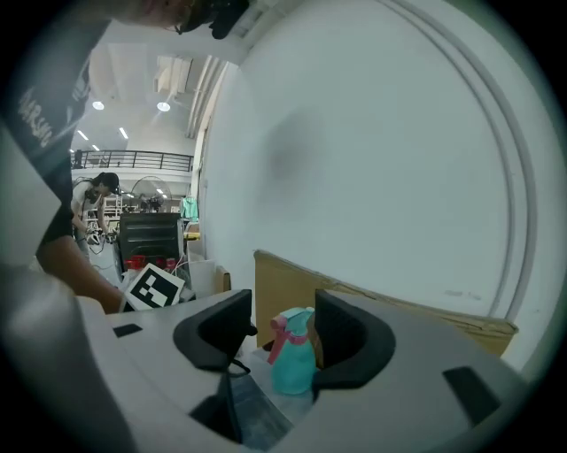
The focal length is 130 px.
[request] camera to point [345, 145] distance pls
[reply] 8.9 inches
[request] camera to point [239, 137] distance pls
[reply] 26.0 inches
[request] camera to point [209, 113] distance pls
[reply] 147.8 inches
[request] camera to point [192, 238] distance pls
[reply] 67.4 inches
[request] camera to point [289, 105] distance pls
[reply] 13.6 inches
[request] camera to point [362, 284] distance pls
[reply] 8.0 inches
